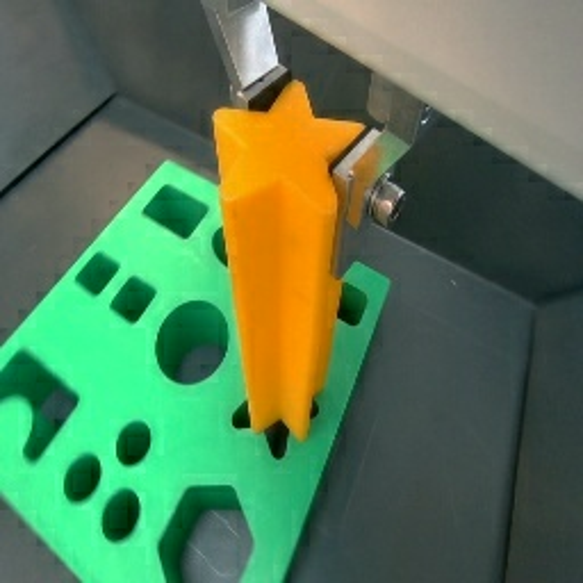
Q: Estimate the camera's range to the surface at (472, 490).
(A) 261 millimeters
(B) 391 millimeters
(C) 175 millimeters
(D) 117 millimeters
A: A
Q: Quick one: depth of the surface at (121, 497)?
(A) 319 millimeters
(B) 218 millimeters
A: B
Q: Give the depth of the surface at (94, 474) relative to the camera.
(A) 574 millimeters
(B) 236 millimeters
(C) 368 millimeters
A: B
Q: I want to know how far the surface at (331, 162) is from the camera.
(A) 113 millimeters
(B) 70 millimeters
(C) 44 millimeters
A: A
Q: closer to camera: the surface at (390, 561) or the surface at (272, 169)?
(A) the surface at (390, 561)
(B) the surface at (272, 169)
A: B
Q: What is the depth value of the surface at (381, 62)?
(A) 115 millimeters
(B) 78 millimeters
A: B
